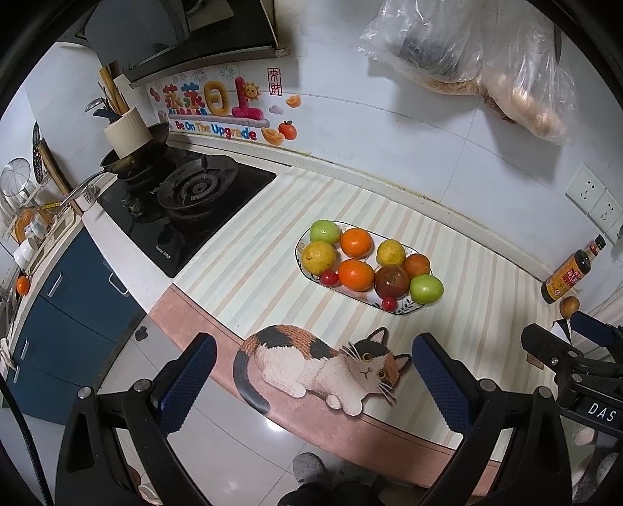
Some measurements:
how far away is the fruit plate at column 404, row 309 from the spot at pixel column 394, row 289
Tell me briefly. I'd say 4.8 centimetres.
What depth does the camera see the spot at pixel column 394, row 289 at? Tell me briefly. The spot at pixel column 394, row 289 sits about 38.7 centimetres away.
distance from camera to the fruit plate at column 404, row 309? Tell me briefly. The camera is 40.1 centimetres from the fruit plate at column 404, row 309.
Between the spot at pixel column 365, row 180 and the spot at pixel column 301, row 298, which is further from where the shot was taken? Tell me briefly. My answer is the spot at pixel column 365, row 180.
